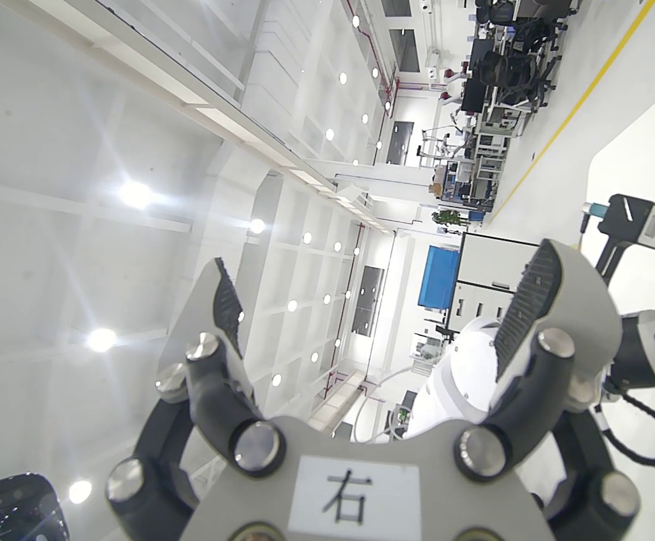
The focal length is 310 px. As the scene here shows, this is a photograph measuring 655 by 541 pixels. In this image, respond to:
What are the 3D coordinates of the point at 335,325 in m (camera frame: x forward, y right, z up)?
(6.088, 0.182, -1.037)

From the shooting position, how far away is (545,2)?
227.2 centimetres

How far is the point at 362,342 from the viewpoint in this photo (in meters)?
6.01

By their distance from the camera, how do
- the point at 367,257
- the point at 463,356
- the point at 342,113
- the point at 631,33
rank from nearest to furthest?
the point at 463,356 < the point at 631,33 < the point at 342,113 < the point at 367,257

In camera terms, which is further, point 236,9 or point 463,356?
point 236,9

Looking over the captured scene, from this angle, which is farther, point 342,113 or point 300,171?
point 342,113

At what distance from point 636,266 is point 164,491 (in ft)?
1.90

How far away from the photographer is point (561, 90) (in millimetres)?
2804

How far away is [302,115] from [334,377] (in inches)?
184.69

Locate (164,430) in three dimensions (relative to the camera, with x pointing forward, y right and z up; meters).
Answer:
(0.081, -0.040, -0.040)

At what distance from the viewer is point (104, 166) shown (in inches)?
101.90

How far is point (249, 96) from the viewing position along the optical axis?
3.34 m

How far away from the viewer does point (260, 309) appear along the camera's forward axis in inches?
170.10

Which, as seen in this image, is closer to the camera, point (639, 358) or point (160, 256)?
point (639, 358)

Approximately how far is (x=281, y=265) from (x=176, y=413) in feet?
14.76

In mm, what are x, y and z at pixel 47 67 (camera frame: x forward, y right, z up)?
(2085, -2065, 1464)

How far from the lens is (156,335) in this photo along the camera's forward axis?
3.25m

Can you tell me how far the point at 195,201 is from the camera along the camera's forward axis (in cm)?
336.1

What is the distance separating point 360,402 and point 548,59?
19.290 feet

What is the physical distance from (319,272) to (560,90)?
4.16 m

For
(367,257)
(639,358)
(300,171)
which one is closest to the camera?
(639,358)

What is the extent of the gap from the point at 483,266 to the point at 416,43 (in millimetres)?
5394

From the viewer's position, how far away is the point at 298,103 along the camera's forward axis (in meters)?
3.90
